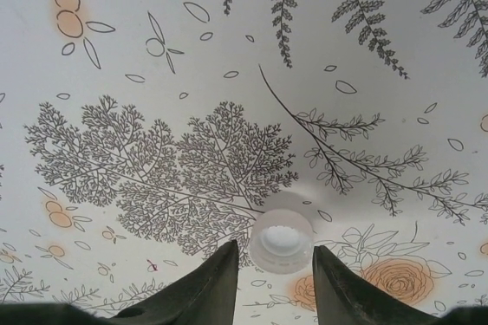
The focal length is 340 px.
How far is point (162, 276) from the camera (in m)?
0.192
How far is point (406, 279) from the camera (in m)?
0.180
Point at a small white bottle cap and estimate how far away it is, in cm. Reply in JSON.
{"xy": [282, 240], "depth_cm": 15.7}
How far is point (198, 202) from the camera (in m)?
0.163
